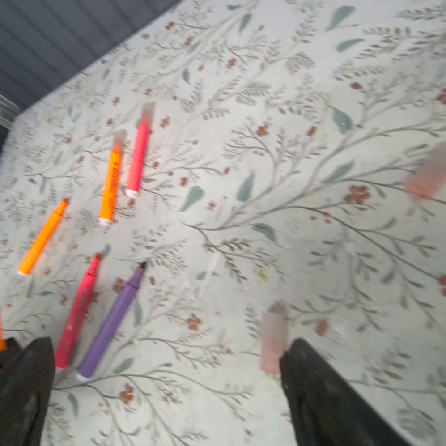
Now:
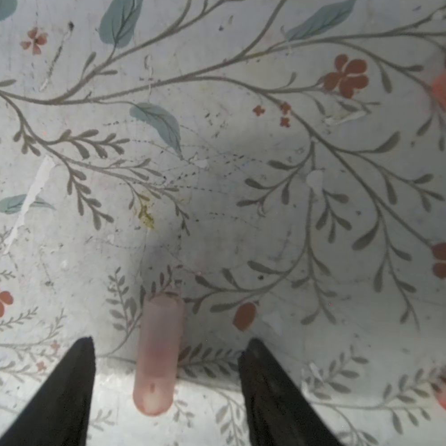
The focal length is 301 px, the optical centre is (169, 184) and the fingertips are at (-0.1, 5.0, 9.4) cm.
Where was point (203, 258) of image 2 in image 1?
[293, 295]
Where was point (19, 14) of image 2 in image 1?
[205, 197]
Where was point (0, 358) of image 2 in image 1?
[195, 354]
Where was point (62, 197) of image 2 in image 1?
[223, 269]
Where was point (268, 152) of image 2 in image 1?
[321, 237]
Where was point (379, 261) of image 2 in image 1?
[401, 289]
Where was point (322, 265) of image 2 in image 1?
[364, 294]
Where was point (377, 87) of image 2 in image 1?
[376, 196]
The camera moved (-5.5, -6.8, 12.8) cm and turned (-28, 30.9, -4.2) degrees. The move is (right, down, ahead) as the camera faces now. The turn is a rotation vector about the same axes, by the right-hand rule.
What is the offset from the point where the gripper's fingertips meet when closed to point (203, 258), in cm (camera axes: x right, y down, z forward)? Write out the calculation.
In image 1: (293, 295)
Lens distortion: small
With the camera's turn undone = (293, 295) rotated by (28, -30.9, 4.2) degrees = (117, 140)
Parallax in y = 140 - 258 = -118 px
Pixels from centre = 140 - 184 = -44 px
Depth = (focal length · move down - pixels from centre · move ahead) / parallax = (301 · (-6.8) - (-44) · 12.8) / (-118) = (-2046.8 - (-563.2)) / (-118) = -1483.6 / (-118) = 12.6 cm
Right of the camera ≈ 1.4 cm
Down from the camera ≈ 2.9 cm
From the fingertips = (right, down, depth) - fingertips = (1.4, 2.9, 12.6) - (-0.1, 5.0, 9.4) = (1.5, -2.1, 3.2) cm
Would closing now pinch that exact spot? no
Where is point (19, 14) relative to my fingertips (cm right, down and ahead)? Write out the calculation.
In image 1: (205, 197)
Lens distortion: small, but non-square pixels can throw off triangulation
Depth ≈ 12.6 cm
Right of the camera ≈ -6.3 cm
Down from the camera ≈ -6.6 cm
From the fingertips = (right, down, depth) - fingertips = (-6.3, -6.6, 12.6) - (-0.1, 5.0, 9.4) = (-6.2, -11.6, 3.2) cm
Would closing now pinch that exact spot? no
